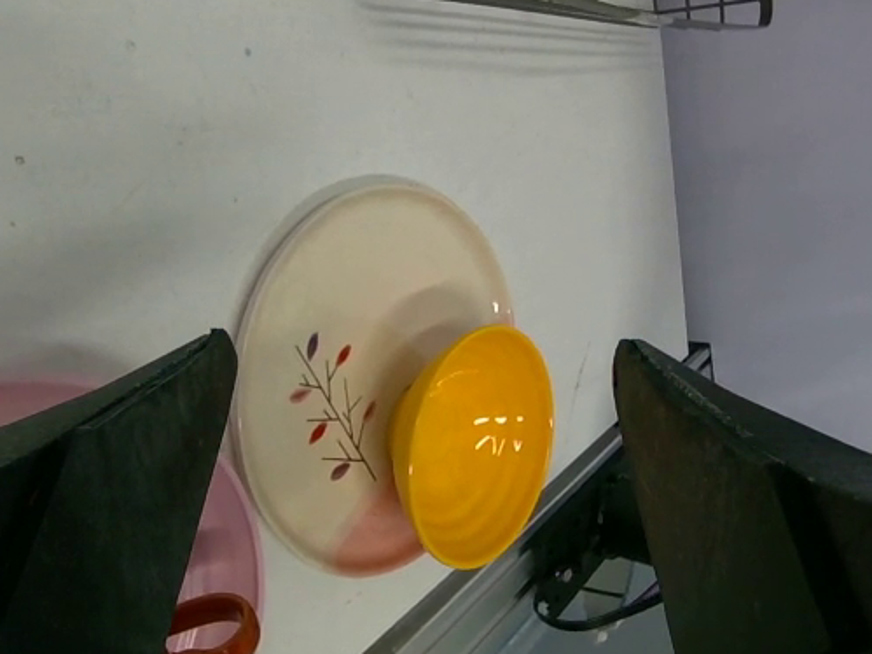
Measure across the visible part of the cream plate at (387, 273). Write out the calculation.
True size ≈ 20.0 cm
Opposite edges: (288, 545), (428, 190)
Size in the image = √((428 − 288)² + (545 − 190)²) = 382 px
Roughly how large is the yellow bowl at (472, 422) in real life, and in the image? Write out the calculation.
True size ≈ 12.2 cm
Opposite edges: (471, 333), (471, 567)
Size in the image = 567 − 333 = 234 px
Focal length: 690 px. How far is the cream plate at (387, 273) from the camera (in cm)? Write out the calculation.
Distance = focal length × true size / size in the image = 690 × 20.0 / 382 = 36.1 cm
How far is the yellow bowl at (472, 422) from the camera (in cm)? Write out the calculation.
Distance = focal length × true size / size in the image = 690 × 12.2 / 234 = 36.0 cm
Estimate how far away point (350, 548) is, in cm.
35.4
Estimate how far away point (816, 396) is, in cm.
72.4
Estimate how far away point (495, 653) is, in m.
0.464
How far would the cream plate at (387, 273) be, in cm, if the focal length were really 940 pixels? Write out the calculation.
Distance = focal length × true size / size in the image = 940 × 20.0 / 382 = 49.2 cm
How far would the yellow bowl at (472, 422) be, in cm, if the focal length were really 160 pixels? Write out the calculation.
Distance = focal length × true size / size in the image = 160 × 12.2 / 234 = 8.3 cm
